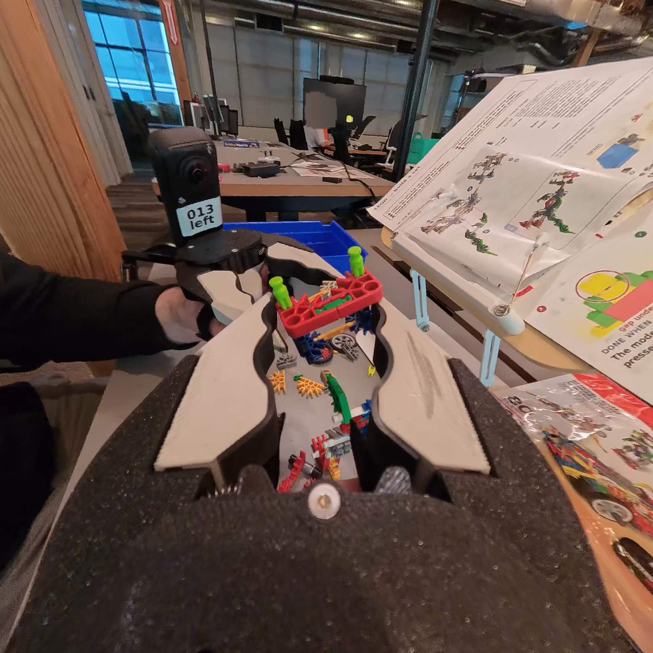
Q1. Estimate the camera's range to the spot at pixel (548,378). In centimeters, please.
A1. Approximately 42.8cm

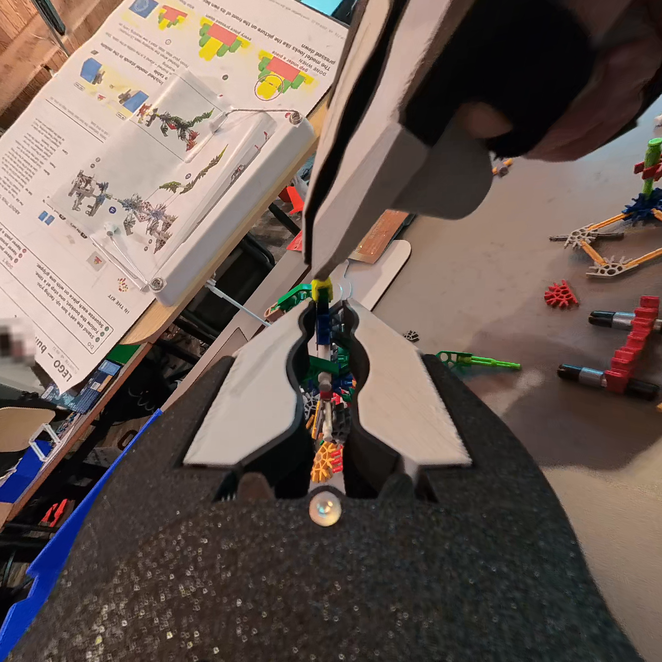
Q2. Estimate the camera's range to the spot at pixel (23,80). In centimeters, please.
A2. Approximately 364.3cm

